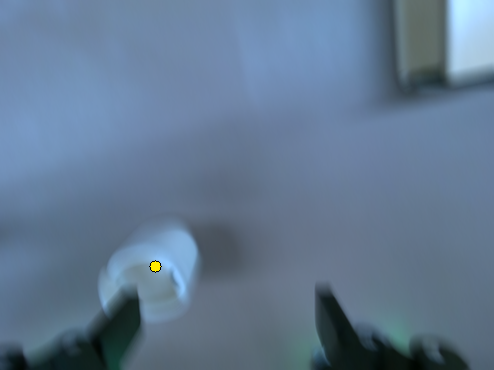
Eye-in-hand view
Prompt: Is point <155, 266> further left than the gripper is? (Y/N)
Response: Y

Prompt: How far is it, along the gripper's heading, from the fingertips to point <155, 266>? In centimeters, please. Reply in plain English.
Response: Depth-wise, along the approach, point <155, 266> lies in front of the fingers by 37.7cm.

